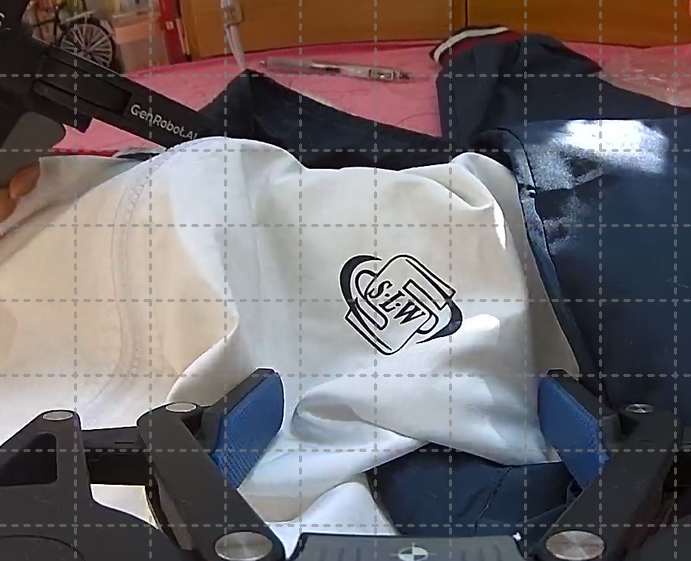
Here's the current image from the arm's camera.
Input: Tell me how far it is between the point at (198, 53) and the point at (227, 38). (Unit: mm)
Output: 37
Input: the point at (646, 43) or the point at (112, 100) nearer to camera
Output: point at (112, 100)
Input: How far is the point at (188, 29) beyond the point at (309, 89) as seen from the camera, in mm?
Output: 65
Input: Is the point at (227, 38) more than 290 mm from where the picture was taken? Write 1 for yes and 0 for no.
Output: 1
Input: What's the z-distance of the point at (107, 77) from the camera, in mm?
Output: 192
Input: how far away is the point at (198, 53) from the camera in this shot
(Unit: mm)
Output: 485
